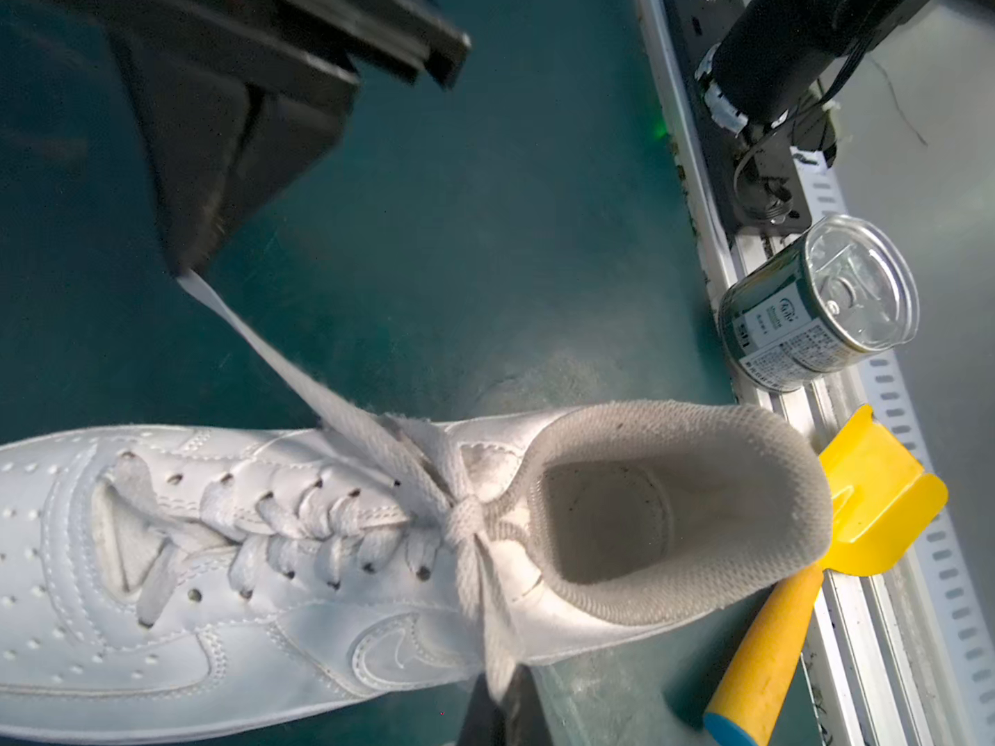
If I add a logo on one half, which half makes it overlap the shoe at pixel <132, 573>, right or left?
Left.

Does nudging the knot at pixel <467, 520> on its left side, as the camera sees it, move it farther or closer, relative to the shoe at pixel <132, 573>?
Farther.

